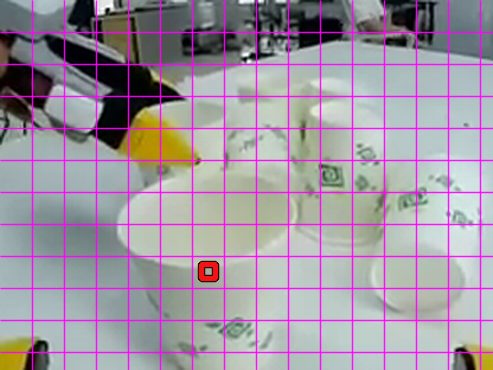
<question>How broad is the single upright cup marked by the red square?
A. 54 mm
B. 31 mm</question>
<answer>A. 54 mm</answer>
